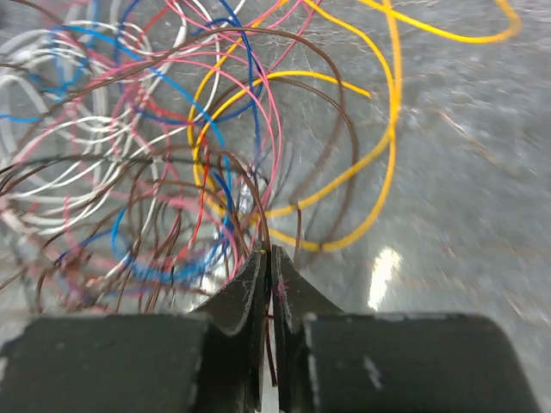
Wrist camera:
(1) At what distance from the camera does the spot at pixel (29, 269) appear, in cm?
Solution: 22.8 centimetres
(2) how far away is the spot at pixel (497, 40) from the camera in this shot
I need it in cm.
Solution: 16.9 centimetres
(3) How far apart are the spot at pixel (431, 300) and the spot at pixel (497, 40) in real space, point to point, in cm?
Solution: 13.7 centimetres
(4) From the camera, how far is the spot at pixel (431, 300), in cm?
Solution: 17.5 centimetres
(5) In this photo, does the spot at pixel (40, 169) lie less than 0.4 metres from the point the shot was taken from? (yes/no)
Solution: yes
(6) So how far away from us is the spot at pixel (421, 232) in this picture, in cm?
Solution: 17.6 centimetres
